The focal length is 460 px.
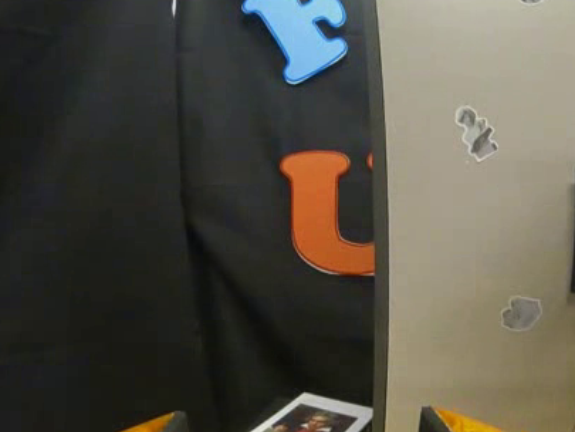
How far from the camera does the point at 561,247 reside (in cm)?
41.3

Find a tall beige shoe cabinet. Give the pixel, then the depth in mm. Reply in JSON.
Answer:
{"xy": [487, 76], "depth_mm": 421}

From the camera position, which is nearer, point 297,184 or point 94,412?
point 94,412

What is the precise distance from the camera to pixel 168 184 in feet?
3.254

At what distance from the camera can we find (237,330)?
3.631 feet

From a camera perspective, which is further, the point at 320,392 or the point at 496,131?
the point at 320,392

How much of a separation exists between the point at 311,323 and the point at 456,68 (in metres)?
0.786

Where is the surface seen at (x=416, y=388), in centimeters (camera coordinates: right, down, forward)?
(15.8, 24.3, 51.0)

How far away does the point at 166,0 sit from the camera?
959mm

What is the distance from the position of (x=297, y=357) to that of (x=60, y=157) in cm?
75.3

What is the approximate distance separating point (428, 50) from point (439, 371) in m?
0.419

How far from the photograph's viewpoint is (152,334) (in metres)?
0.945

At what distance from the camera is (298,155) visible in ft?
3.339

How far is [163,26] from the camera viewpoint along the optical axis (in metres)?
0.960

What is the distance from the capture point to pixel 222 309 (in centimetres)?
110.8

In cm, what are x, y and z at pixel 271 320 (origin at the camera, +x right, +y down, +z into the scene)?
(-4.0, 28.8, 107.9)

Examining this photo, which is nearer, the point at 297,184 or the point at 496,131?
the point at 496,131

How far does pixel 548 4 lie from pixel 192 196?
0.882 m
